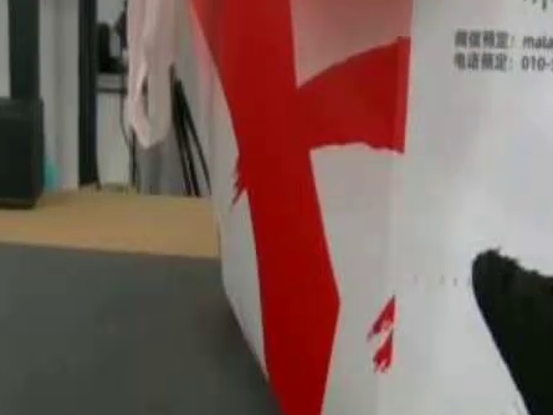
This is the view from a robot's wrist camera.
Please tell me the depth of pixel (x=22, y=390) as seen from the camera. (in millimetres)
340 mm
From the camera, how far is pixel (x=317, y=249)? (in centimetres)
24 cm
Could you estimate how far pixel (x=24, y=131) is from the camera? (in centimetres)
69 cm
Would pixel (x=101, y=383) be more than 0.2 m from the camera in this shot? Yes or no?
yes
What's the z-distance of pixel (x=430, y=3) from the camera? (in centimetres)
23 cm
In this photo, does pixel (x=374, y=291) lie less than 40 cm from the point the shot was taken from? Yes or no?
yes
